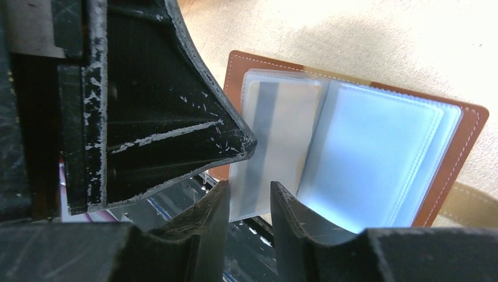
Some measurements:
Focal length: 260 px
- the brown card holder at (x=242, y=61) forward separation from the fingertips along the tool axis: 0.099 m
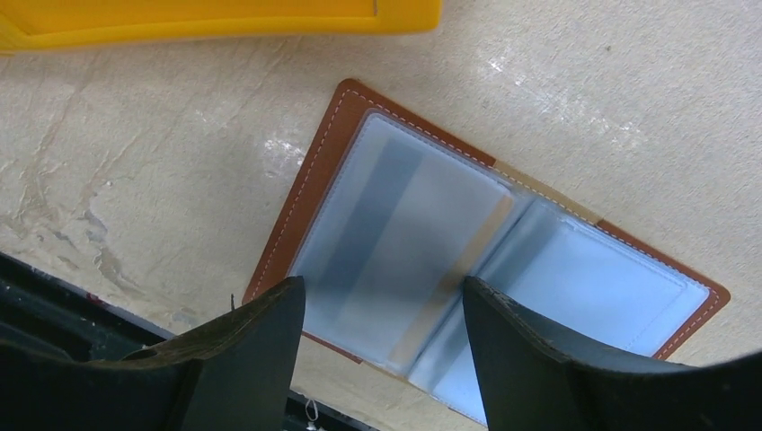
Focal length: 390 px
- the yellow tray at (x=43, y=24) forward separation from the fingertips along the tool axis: 0.018 m
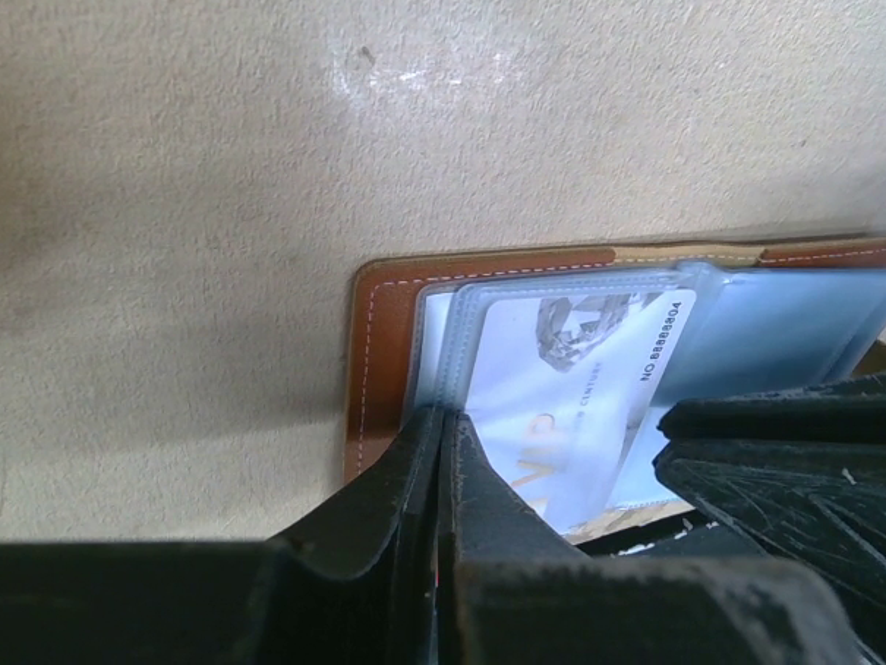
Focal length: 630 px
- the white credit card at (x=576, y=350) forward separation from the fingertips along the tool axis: 0.012 m
